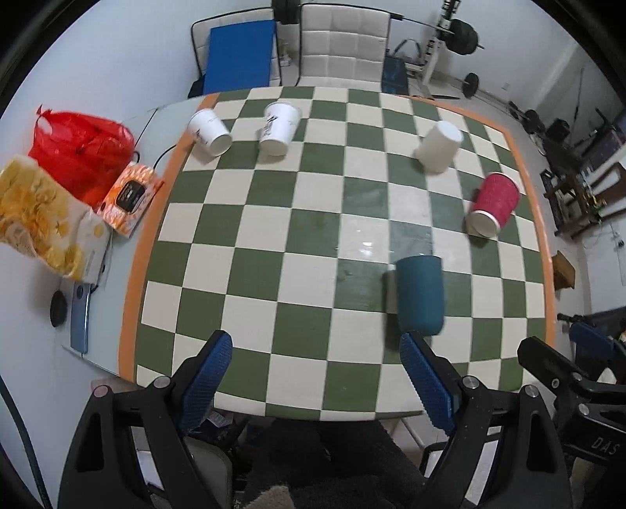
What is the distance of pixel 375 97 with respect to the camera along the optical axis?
0.468m

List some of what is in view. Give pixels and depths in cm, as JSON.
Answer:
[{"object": "teal cup", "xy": [421, 300], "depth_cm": 27.8}, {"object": "table", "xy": [250, 270], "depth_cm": 35.3}]

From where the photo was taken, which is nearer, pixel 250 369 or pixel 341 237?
pixel 250 369

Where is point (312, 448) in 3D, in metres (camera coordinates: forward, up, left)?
(0.433, -0.416, 0.005)

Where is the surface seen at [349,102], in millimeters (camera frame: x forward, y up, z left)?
(457, 375, -79)

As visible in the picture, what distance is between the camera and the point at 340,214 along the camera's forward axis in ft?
1.244

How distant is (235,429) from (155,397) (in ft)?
3.279

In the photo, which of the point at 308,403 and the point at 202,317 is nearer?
the point at 308,403

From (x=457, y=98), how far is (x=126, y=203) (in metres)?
2.572

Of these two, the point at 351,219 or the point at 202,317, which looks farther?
the point at 351,219

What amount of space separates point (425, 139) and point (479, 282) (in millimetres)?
282

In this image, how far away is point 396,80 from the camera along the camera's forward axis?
1.276 metres

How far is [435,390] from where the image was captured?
74mm

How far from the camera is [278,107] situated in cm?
36.2

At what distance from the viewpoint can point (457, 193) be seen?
15.63 inches

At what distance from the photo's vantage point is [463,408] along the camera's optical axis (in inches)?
2.40

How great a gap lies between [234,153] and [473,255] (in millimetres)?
486

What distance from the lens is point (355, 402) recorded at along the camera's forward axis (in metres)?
0.302
